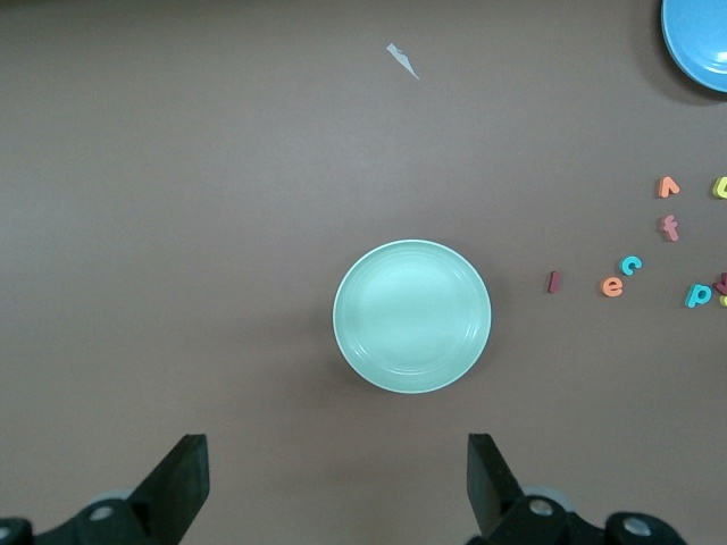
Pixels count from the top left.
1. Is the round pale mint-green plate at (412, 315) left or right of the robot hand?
right
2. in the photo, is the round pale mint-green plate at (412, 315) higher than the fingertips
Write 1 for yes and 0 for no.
1
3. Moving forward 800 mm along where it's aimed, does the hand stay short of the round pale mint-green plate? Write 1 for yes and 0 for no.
0
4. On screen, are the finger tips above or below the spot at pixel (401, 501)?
above
